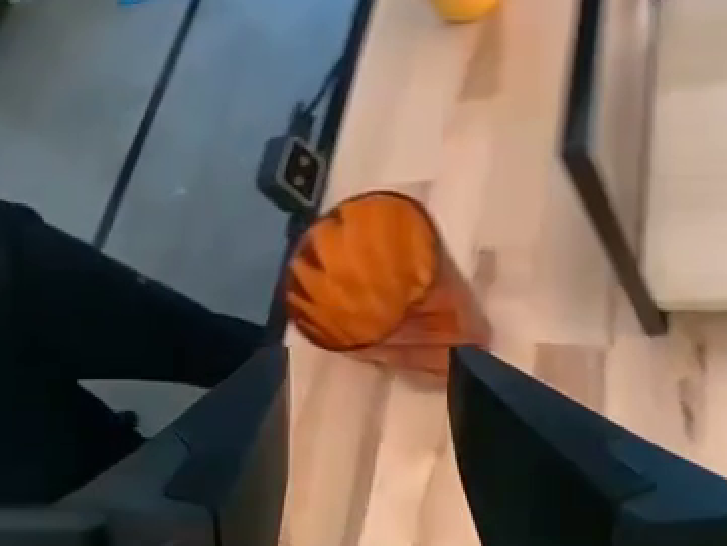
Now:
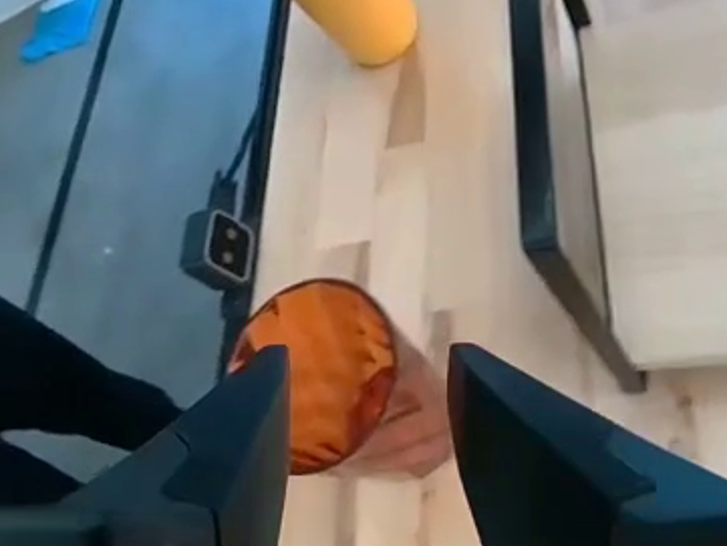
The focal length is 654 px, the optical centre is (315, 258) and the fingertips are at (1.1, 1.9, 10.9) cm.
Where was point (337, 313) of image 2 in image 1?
[394, 226]
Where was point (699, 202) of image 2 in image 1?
out of view
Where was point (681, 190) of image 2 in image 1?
out of view
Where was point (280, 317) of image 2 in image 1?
[342, 225]
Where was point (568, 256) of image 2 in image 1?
[602, 172]
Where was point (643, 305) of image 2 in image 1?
[674, 252]
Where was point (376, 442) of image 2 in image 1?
[416, 334]
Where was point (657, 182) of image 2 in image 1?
[708, 143]
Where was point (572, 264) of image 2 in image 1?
[607, 188]
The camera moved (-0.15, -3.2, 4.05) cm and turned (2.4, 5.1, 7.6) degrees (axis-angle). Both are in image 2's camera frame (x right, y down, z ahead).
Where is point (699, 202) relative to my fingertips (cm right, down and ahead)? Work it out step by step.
Match in image 1: out of view, so can't triangulate
Estimated depth ≈ 29.9 cm
Right of the camera = (x - centre x) * depth / focal length = (699 - 315) * 29.9 / 654 = 17.6 cm
Down from the camera = (y - centre y) * depth / focal length = (202 - 258) * 29.9 / 654 = -2.6 cm
From the fingertips = (right, down, depth) - fingertips = (17.6, -2.6, 29.9) - (1.1, 1.9, 10.9) = (16.5, -4.5, 19.0) cm
Would closing now pinch that exact spot? no
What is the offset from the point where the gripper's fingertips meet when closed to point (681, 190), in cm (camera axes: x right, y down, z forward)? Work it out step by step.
Match in image 1: out of view, so can't triangulate
Estimated depth ≈ 30.6 cm
Right of the camera ≈ 17.3 cm
Down from the camera ≈ -3.2 cm
From the fingertips = (right, down, depth) - fingertips = (17.3, -3.2, 30.6) - (1.1, 1.9, 10.9) = (16.2, -5.1, 19.7) cm
Would closing now pinch that exact spot? no
